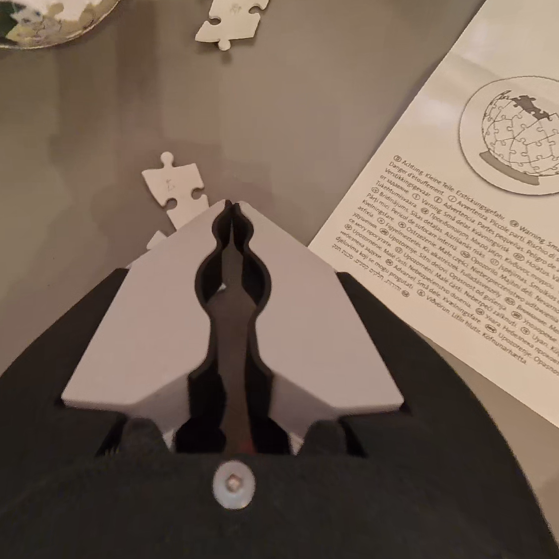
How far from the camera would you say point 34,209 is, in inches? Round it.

6 in

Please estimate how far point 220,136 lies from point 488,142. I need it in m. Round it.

0.11 m

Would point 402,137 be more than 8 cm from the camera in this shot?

yes

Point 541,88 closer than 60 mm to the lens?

no

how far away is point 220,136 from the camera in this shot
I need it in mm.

156 mm

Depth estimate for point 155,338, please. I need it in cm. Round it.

7 cm

